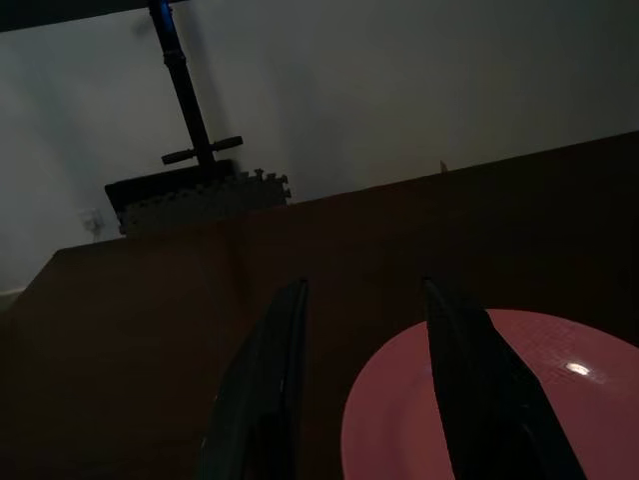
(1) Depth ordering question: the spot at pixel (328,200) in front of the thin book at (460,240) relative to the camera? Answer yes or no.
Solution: No thin book in view, so I can't say.
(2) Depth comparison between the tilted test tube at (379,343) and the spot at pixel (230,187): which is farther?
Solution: I can't tell, because I don't see any tilted test tube.
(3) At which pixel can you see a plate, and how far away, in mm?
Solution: (576,408), 233 mm
